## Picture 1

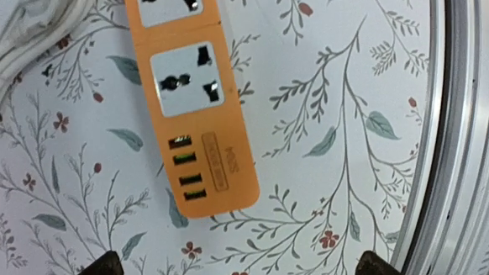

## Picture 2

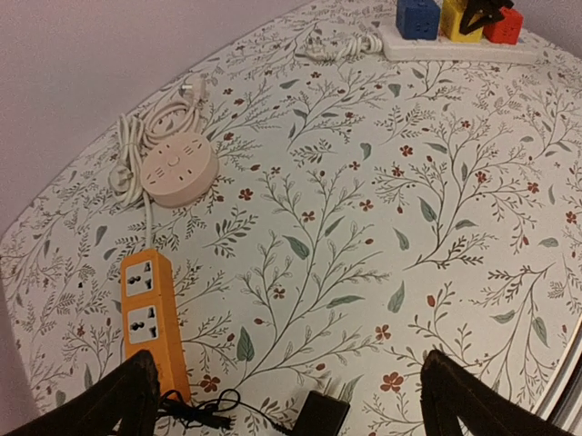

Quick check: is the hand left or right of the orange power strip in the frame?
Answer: Right
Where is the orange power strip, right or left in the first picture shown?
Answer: Left
